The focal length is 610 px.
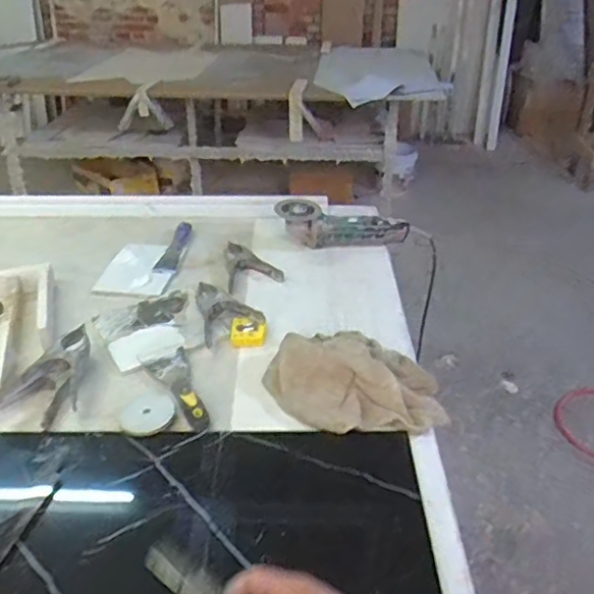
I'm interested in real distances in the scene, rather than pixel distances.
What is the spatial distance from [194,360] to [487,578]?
1.155 metres

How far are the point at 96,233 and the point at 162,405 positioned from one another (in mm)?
590

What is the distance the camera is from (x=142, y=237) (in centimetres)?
132.8

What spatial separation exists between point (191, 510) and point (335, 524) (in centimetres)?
17.7

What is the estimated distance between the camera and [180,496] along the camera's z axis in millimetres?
766

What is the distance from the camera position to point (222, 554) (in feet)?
2.297

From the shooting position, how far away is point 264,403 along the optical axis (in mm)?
923

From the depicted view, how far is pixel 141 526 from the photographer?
729 millimetres

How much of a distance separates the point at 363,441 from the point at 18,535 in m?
0.443

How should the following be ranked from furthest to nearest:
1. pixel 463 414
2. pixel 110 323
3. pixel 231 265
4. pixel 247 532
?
pixel 463 414 → pixel 231 265 → pixel 110 323 → pixel 247 532

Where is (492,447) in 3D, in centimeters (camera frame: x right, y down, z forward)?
(64.6, 49.8, 202.4)

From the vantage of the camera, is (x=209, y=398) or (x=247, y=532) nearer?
(x=247, y=532)

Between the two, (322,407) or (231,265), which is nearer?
(322,407)

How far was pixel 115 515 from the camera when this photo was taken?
74.0 cm

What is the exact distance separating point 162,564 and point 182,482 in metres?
0.269

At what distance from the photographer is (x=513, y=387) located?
7.600 ft

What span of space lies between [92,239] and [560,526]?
1526 millimetres

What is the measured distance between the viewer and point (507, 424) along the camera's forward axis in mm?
2150

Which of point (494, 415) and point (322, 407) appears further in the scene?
point (494, 415)

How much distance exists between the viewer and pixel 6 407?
91.2 centimetres

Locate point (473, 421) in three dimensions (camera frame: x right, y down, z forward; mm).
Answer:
(608, 429, 2115)

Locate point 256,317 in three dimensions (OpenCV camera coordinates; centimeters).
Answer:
(-7.1, 3.5, 106.3)

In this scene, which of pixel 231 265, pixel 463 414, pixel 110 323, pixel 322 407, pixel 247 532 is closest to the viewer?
pixel 247 532
